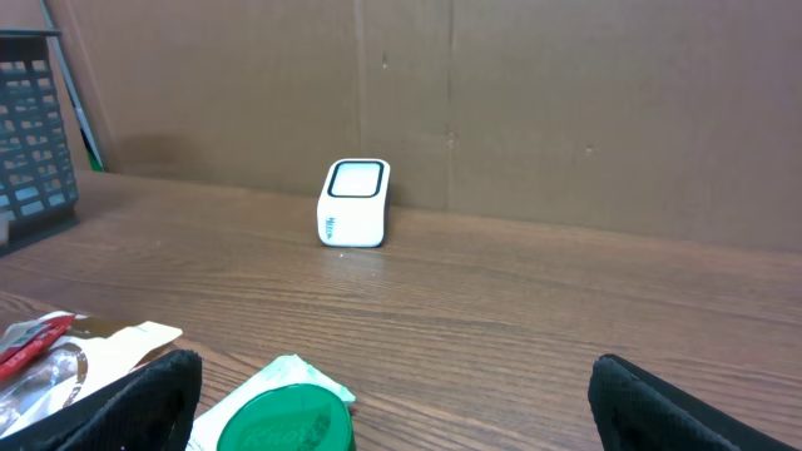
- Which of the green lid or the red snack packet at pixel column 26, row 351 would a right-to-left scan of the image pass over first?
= the green lid
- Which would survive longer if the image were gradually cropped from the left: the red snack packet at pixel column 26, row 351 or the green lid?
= the green lid
